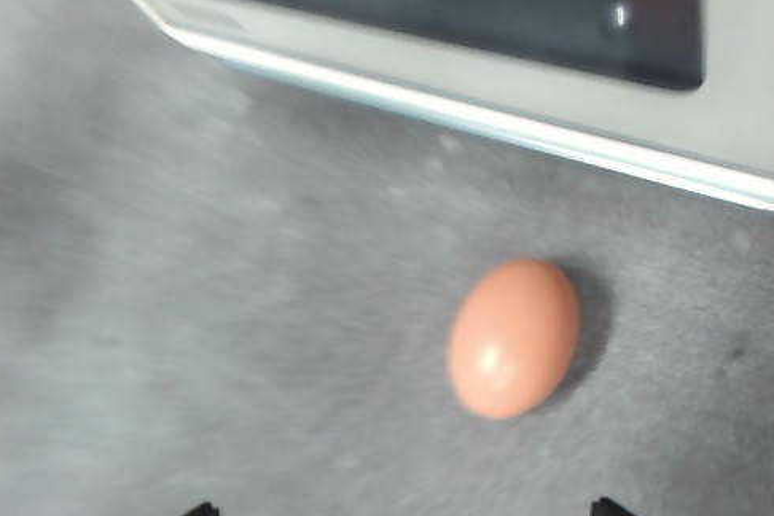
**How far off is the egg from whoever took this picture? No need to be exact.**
24cm

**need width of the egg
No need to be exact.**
4cm

